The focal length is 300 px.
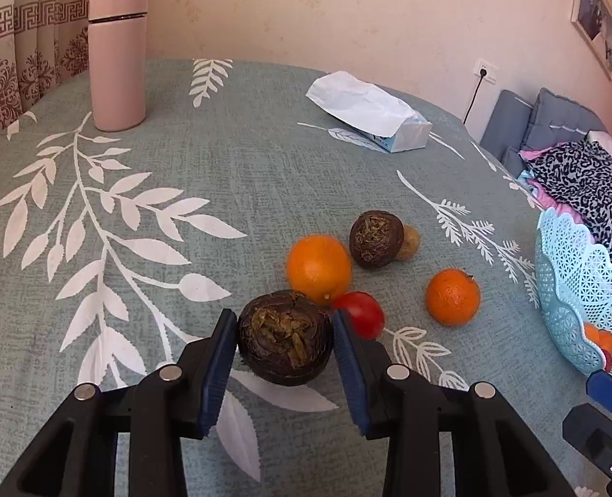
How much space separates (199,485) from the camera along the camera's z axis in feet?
0.292

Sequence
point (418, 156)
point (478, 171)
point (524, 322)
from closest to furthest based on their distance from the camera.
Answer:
1. point (524, 322)
2. point (418, 156)
3. point (478, 171)

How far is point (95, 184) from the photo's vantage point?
0.190m

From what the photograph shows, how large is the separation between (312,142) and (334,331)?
0.239 m

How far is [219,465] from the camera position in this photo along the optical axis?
0.098 meters

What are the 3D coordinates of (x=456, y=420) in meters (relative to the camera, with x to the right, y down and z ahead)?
(0.043, 0.048, 0.066)

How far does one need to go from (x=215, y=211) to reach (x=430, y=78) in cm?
129.1

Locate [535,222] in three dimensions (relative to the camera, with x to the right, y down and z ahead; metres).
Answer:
(0.332, -0.034, 0.334)

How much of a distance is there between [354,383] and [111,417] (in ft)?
0.233

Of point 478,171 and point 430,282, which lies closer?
point 430,282

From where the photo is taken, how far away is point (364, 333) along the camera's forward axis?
0.146 metres

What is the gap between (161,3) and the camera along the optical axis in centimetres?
63.4

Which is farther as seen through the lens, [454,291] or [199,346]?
[454,291]

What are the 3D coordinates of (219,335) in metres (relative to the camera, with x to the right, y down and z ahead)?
(-0.030, 0.031, 0.098)

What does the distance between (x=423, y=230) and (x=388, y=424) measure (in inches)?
8.28

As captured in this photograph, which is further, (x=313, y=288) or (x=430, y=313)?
(x=430, y=313)

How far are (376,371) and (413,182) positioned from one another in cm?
26.4

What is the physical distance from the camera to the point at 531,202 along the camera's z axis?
1.216ft

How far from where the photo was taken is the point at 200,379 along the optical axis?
75 millimetres

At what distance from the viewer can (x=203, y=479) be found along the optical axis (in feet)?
0.300

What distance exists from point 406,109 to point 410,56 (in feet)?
3.186

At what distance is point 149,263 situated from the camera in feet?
0.527

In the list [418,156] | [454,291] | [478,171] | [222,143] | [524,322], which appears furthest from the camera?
[478,171]
